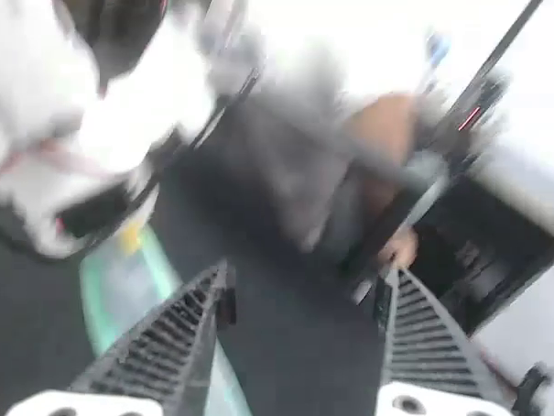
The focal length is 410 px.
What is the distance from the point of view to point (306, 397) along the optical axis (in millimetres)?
401

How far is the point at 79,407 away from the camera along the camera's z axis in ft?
0.23

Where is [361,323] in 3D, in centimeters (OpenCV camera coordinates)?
(10.2, 14.0, 50.4)

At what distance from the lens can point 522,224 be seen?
4.552ft

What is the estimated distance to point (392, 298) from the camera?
0.344ft

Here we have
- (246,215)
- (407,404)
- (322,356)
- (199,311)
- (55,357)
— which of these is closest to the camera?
(407,404)

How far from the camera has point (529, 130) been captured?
1.48m

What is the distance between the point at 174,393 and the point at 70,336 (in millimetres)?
324

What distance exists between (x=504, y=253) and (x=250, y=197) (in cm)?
118.3

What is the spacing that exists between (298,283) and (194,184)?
0.20 meters

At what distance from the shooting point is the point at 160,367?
0.281ft

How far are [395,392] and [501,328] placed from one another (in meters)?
1.92

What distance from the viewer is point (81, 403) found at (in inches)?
2.85

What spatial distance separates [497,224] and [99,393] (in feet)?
5.14

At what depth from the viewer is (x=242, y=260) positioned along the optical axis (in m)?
0.50

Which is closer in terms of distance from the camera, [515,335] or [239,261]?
[239,261]

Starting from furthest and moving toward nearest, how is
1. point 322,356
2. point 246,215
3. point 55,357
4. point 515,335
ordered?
point 515,335 → point 246,215 → point 322,356 → point 55,357

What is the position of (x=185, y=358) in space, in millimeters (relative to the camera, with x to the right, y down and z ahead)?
(-20, 32, 89)

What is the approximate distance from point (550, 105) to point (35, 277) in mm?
1609

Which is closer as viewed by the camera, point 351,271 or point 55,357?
point 55,357

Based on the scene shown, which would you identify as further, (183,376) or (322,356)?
(322,356)

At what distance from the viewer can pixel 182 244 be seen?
0.48m

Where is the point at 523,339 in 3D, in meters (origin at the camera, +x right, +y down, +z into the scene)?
(0.962, 0.514, 1.638)
